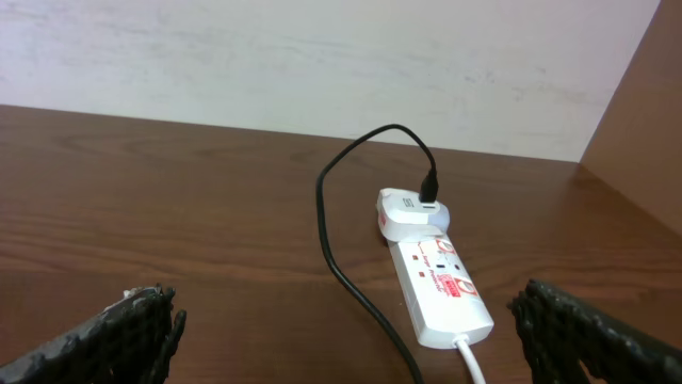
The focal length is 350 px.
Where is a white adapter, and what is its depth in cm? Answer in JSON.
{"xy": [453, 323], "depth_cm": 26.7}
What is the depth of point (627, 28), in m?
0.548
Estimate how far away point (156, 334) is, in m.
0.085
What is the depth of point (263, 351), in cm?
25.2
